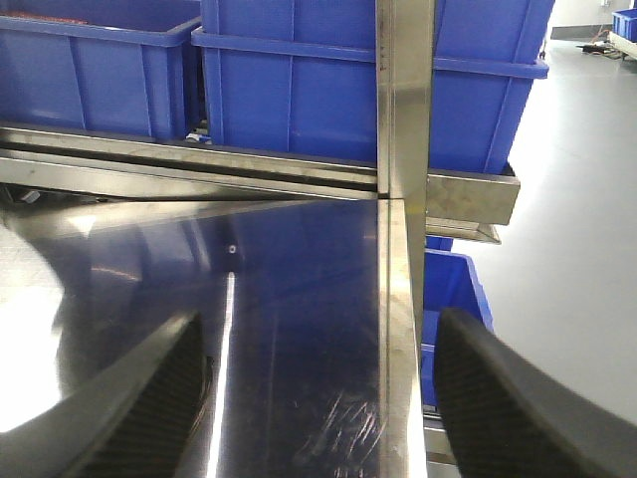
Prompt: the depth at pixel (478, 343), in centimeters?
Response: about 9.7 cm

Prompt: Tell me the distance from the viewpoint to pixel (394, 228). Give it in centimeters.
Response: about 60.2 cm

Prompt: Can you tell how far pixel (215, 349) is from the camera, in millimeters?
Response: about 438 mm

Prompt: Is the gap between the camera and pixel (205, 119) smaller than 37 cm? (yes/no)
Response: no

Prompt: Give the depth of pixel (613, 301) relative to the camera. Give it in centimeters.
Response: about 166.3 cm

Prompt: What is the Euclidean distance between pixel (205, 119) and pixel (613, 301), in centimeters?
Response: about 151.3 cm

